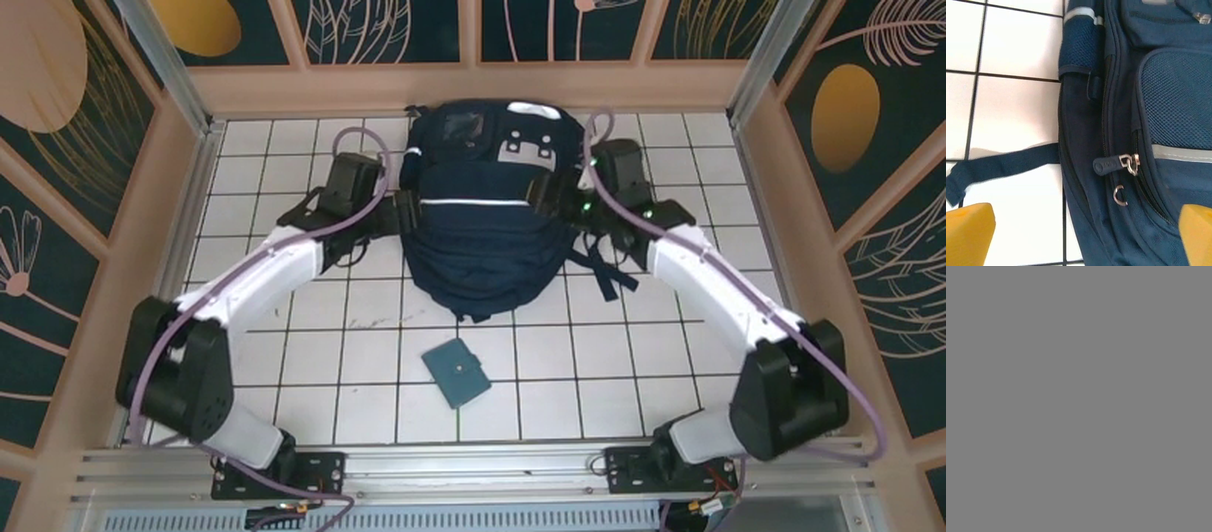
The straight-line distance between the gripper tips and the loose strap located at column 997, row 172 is 0.151 m.
